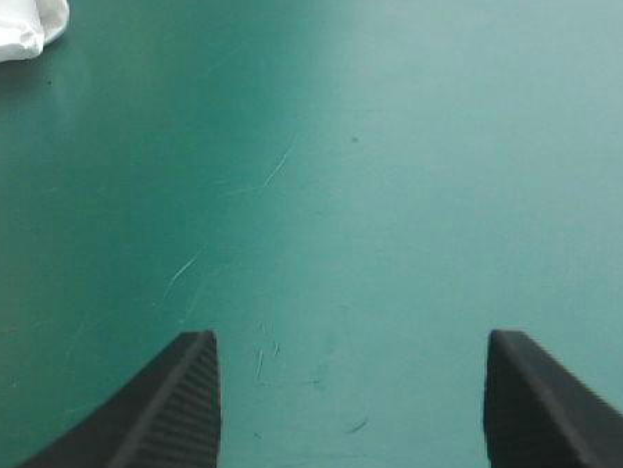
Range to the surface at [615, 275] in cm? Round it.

It's roughly 29 centimeters from the lens.

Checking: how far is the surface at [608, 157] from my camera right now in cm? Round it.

34 centimeters, roughly.

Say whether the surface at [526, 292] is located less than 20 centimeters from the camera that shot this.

no

